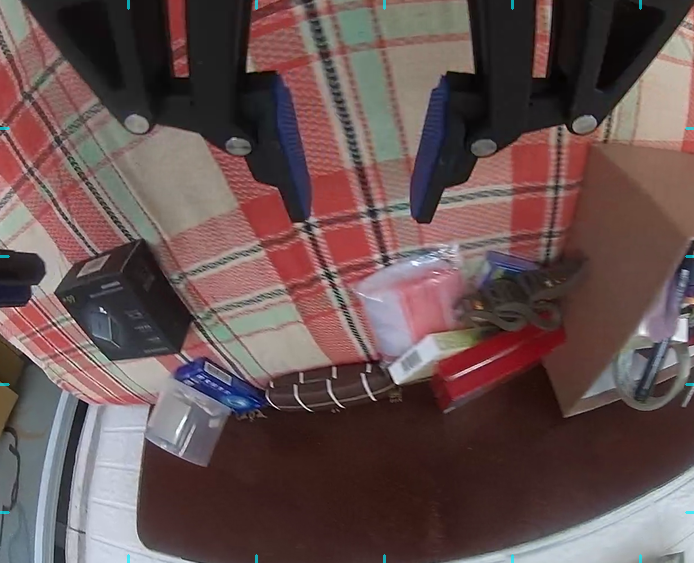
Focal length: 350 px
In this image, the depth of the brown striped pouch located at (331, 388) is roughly 34 cm.
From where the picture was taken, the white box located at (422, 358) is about 28 cm away.
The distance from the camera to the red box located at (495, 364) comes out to 27 cm.
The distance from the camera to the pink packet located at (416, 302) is 26 cm.
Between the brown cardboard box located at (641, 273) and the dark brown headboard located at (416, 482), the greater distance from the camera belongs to the dark brown headboard.
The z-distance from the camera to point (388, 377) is 34 cm.
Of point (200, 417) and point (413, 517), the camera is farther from point (200, 417).
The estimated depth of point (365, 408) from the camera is 37 cm.
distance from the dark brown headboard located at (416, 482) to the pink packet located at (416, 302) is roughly 19 cm
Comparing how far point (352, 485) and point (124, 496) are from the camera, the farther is point (124, 496).
